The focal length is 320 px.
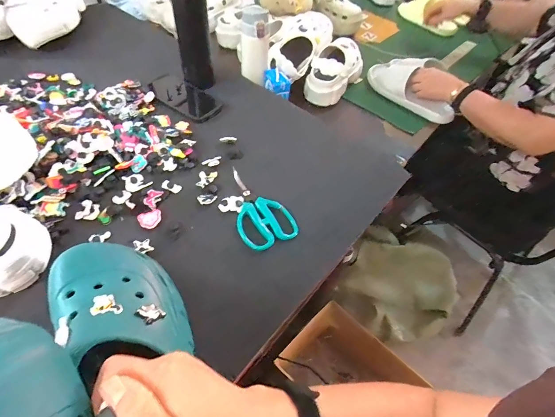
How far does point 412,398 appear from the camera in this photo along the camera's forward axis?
1.030 feet

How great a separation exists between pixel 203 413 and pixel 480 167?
1.008m

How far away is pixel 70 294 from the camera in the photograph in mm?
295

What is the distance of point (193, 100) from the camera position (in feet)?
2.277

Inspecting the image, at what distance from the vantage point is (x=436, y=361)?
1.137 metres

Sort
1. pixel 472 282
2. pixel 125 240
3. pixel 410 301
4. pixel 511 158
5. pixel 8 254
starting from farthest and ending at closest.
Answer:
pixel 472 282
pixel 410 301
pixel 511 158
pixel 125 240
pixel 8 254

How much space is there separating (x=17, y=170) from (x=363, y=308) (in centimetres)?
97.1

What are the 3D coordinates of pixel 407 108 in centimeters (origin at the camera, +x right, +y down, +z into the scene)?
(36.1, -27.7, 88.4)

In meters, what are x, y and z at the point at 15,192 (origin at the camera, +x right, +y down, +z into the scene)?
(-0.376, -0.023, 0.458)

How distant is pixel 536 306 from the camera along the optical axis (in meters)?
1.298

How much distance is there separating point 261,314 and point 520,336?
124.5 cm

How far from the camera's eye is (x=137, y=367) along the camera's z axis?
0.209 meters

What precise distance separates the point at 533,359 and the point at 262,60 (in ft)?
4.442

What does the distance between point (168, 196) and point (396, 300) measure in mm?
857

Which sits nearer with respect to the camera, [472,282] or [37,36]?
[37,36]

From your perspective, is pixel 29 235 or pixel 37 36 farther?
pixel 37 36

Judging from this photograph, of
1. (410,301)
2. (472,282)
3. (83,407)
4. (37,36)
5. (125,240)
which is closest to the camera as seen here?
(83,407)

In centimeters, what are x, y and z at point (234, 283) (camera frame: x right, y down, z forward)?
(-5.8, 10.2, 43.1)

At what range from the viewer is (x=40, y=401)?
0.181 meters

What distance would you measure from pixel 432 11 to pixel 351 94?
0.593 metres

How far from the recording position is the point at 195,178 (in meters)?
0.514

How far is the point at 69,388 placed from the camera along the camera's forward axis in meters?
0.196

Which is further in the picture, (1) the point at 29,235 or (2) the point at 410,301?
(2) the point at 410,301
